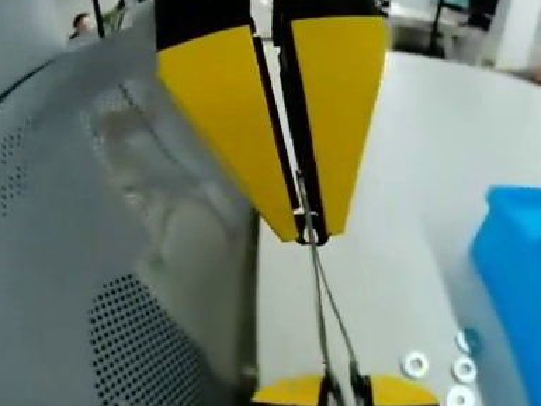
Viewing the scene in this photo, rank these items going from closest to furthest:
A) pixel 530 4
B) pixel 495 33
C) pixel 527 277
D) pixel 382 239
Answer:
pixel 527 277
pixel 382 239
pixel 530 4
pixel 495 33

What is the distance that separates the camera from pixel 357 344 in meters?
0.143

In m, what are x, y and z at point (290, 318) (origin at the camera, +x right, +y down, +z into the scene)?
(0.009, 0.065, 0.160)

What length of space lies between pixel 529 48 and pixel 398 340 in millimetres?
3823

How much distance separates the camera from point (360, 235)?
0.658 ft

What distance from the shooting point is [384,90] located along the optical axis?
0.407 metres

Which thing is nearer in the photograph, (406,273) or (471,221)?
(406,273)

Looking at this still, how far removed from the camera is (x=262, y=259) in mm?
194

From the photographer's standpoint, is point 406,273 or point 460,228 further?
point 460,228

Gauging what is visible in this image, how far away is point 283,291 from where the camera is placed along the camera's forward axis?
174mm

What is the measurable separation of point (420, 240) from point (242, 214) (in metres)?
0.135

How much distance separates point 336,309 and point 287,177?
121 millimetres

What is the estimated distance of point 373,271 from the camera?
0.177 metres

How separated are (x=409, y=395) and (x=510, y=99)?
62.1 cm

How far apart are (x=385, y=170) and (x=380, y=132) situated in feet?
0.241

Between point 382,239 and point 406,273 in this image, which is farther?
point 382,239

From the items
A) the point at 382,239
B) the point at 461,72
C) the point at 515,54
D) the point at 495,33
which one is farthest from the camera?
the point at 495,33

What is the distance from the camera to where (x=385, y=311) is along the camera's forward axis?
15.6cm

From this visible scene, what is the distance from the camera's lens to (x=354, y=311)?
0.159m

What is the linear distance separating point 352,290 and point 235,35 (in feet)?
0.503

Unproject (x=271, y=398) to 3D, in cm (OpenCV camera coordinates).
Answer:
(-0.3, 6.0, 7.8)

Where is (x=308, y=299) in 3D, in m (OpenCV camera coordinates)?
(0.021, 0.057, 0.168)

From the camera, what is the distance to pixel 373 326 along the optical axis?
15.0cm
